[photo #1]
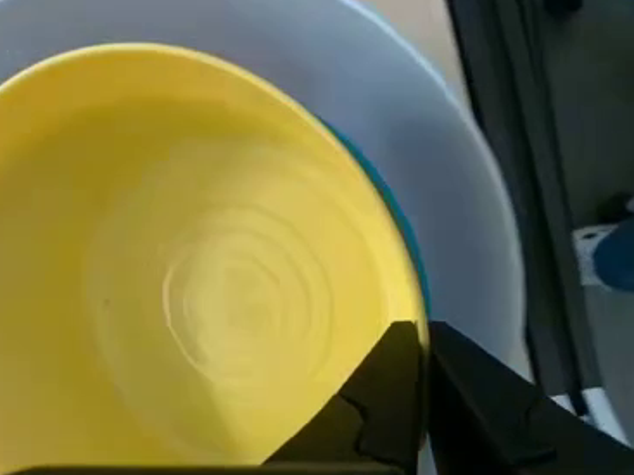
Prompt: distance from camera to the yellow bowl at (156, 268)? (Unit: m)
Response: The photo places the yellow bowl at (156, 268) at a depth of 0.145 m.

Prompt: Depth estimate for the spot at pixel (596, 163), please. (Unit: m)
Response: The distance from the camera to the spot at pixel (596, 163) is 0.939 m.

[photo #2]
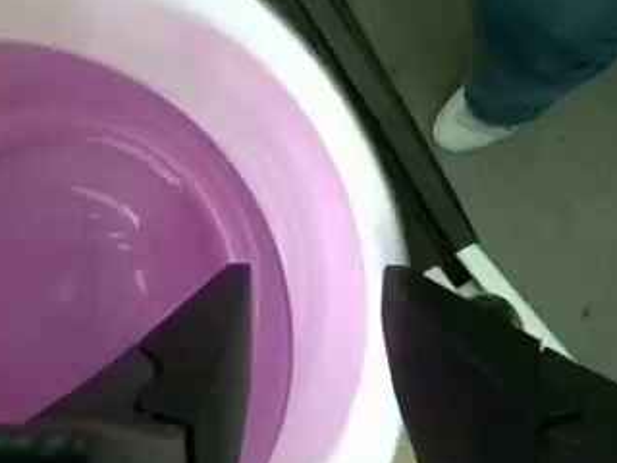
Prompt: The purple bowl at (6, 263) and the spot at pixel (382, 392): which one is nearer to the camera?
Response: Out of the purple bowl at (6, 263) and the spot at pixel (382, 392), closest to the camera is the spot at pixel (382, 392).

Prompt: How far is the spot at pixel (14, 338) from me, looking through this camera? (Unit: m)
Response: Seen from the camera, the spot at pixel (14, 338) lies at a depth of 0.164 m.

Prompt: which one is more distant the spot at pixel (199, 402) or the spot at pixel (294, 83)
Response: Measured from the camera, the farther of the spot at pixel (199, 402) and the spot at pixel (294, 83) is the spot at pixel (294, 83).

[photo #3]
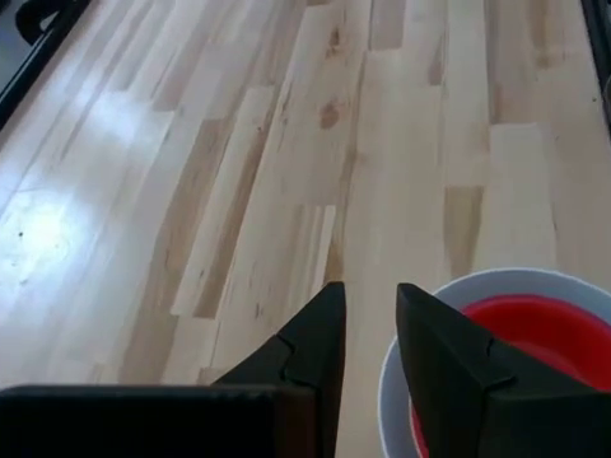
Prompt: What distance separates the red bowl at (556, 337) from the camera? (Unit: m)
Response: The red bowl at (556, 337) sits 0.228 m from the camera.

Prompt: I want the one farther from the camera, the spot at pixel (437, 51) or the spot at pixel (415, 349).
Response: Of the spot at pixel (437, 51) and the spot at pixel (415, 349), the more remote from the camera is the spot at pixel (437, 51).

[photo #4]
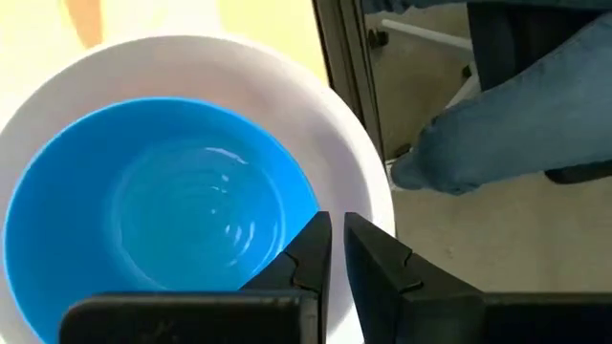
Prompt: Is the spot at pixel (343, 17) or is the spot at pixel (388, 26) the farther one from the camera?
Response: Comparing the spot at pixel (343, 17) with the spot at pixel (388, 26), the object at greater depth is the spot at pixel (388, 26).

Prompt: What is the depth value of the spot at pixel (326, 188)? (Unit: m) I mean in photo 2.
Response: The spot at pixel (326, 188) has a depth from the camera of 0.125 m.

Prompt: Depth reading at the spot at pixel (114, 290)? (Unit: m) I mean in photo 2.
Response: Looking through the camera, the spot at pixel (114, 290) is about 0.166 m away.

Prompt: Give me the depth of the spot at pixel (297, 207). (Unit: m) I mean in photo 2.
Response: The photo places the spot at pixel (297, 207) at a depth of 0.137 m.

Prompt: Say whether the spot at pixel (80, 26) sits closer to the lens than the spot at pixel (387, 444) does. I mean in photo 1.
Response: No.

